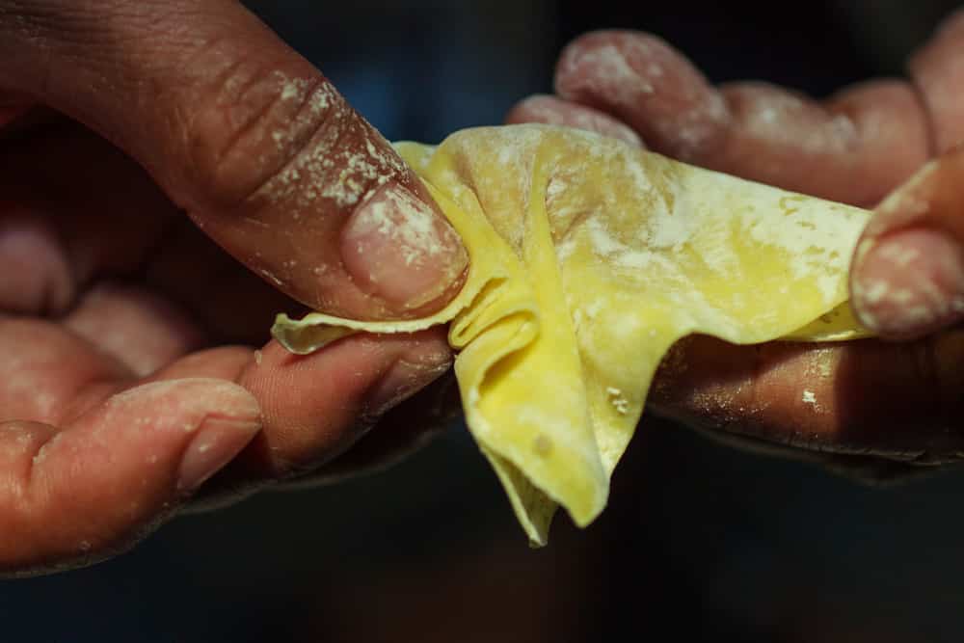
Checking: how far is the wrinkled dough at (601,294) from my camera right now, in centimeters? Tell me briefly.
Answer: The distance from the camera to the wrinkled dough at (601,294) is 16.6 cm.
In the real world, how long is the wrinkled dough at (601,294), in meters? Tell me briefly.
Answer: Measured end to end, the wrinkled dough at (601,294) is approximately 0.076 m.
